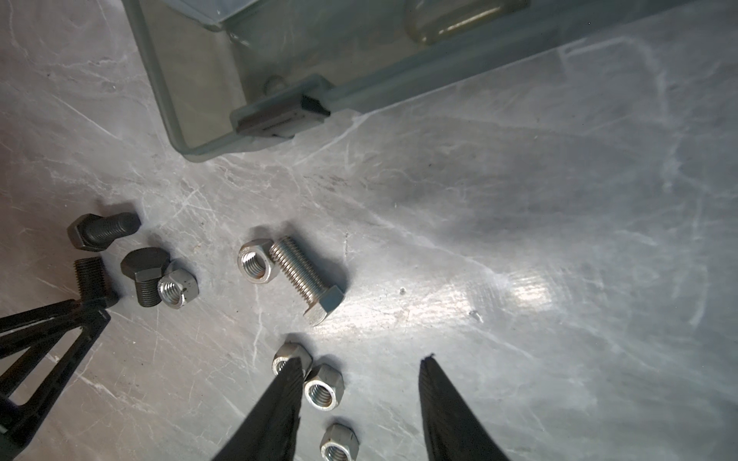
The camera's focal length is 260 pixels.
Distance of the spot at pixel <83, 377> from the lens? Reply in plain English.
Depth: 10.7 inches.

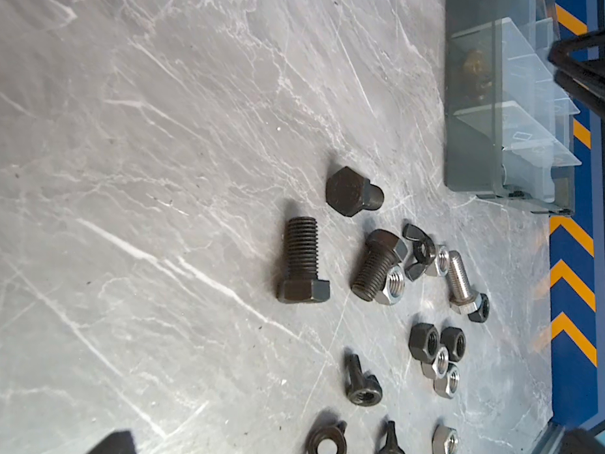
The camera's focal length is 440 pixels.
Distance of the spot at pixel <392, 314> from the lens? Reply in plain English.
Depth: 12.1 inches.

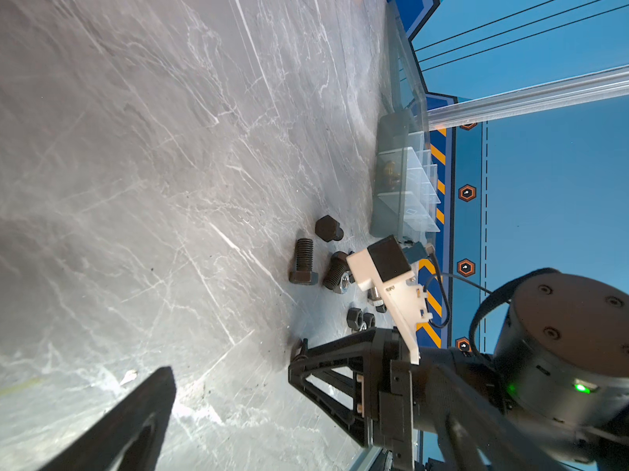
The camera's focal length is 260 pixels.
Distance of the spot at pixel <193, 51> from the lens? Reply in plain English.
Depth: 6.3 inches.

